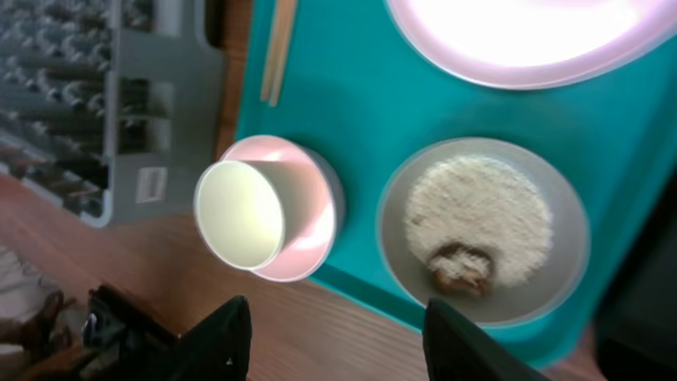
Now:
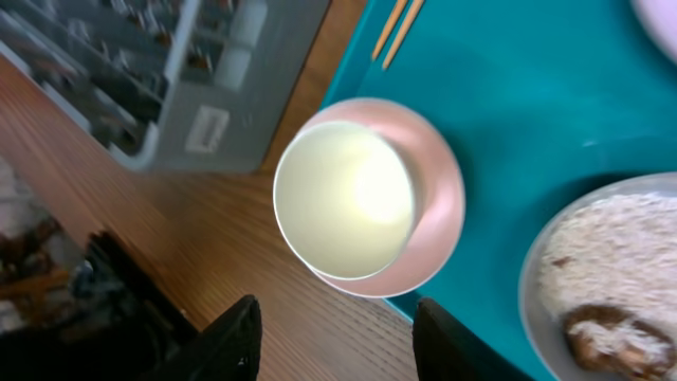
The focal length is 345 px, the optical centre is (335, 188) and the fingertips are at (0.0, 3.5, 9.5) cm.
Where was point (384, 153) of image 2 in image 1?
[256, 176]
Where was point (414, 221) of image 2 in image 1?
[282, 217]
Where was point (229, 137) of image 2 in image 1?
[170, 185]
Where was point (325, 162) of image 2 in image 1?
[224, 193]
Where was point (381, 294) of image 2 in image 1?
[299, 274]
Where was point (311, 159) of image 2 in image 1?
[213, 192]
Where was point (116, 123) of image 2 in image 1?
[84, 194]
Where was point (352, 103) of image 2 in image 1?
[242, 142]
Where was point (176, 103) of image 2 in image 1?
[119, 170]
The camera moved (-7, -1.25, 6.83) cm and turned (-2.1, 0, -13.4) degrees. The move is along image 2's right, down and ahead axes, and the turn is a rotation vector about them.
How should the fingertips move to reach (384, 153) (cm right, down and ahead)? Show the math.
In image 1: (256, 176)
Lens distortion: small
Corrected for the turn = (256, 176) rotated by (2.1, 0, 13.4) degrees = (262, 145)
Shift in x = 262 - 384 = -122 px
Pixels from centre = 262 - 335 = -73 px
Depth = (focal length × move right - pixels from centre × move ahead) / shift = (345 × (-7) - (-73) × 6.83) / (-122) = (-2415 - (-498.59)) / (-122) = -1916.41 / (-122) = 15.7 cm
Right of the camera = (x - centre x) × depth / focal length = (384 - 335) × 15.7 / 345 = 2.2 cm
Down from the camera = (y - centre y) × depth / focal length = (153 - 188) × 15.7 / 345 = -1.6 cm
From the fingertips = (right, down, depth) - fingertips = (2.2, -1.6, 15.7) - (0.0, 3.5, 9.5) = (2.2, -5.1, 6.2) cm
If I closed now, would that point be between the fingertips? no
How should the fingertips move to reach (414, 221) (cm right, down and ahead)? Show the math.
In image 1: (282, 217)
Lens distortion: small
Corrected for the turn = (282, 217) rotated by (2.1, 0, 13.4) degrees = (278, 191)
Shift in x = 278 - 414 = -136 px
Pixels from centre = 278 - 335 = -57 px
Depth = (focal length × move right - pixels from centre × move ahead) / shift = (345 × (-7) - (-57) × 6.83) / (-136) = (-2415 - (-389.31)) / (-136) = -2025.69 / (-136) = 14.9 cm
Right of the camera = (x - centre x) × depth / focal length = (414 - 335) × 14.9 / 345 = 3.4 cm
Down from the camera = (y - centre y) × depth / focal length = (221 - 188) × 14.9 / 345 = 1.4 cm
From the fingertips = (right, down, depth) - fingertips = (3.4, 1.4, 14.9) - (0.0, 3.5, 9.5) = (3.4, -2.1, 5.4) cm
If I closed now, would that point be between the fingertips? no
